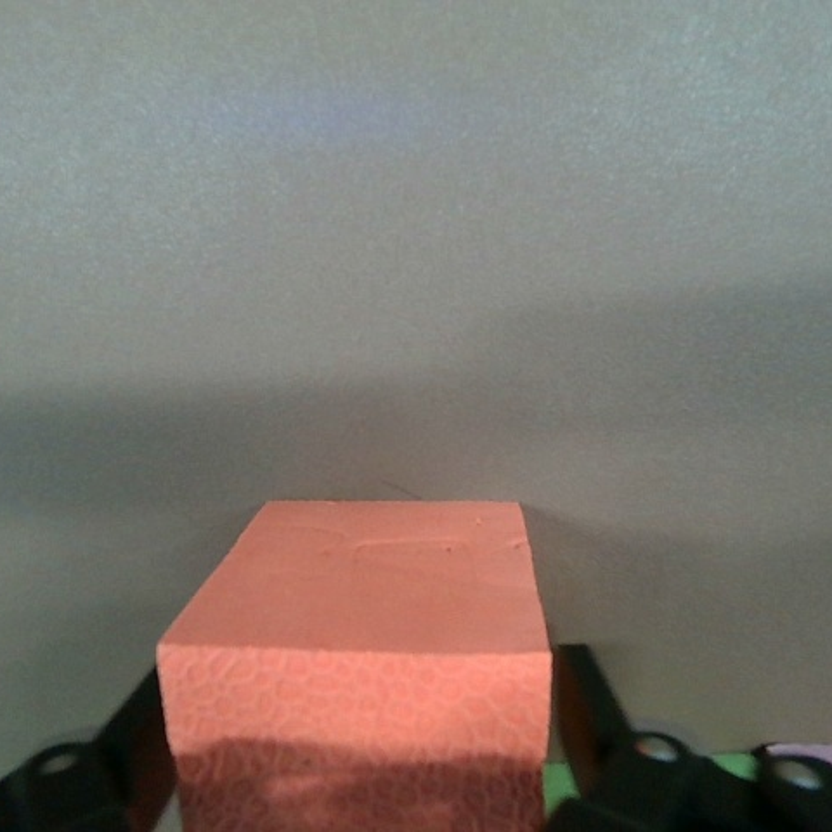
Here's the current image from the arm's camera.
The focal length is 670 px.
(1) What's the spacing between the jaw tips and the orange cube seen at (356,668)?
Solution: 0.068 metres, roughly.
